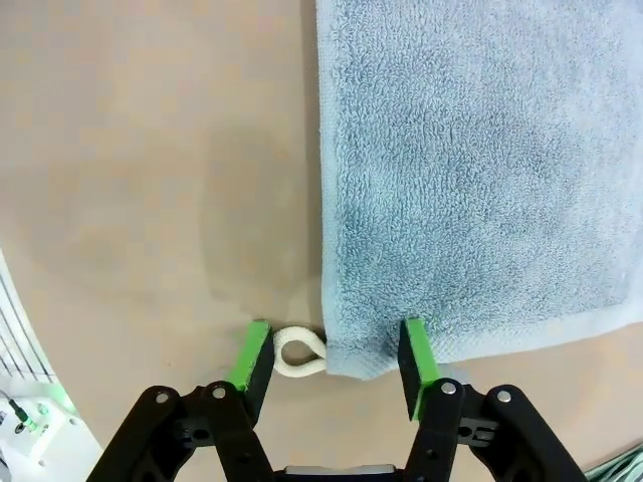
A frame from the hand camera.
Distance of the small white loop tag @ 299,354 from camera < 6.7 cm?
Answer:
no
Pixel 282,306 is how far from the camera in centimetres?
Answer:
15 cm
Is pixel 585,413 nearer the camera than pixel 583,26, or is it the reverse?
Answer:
pixel 583,26
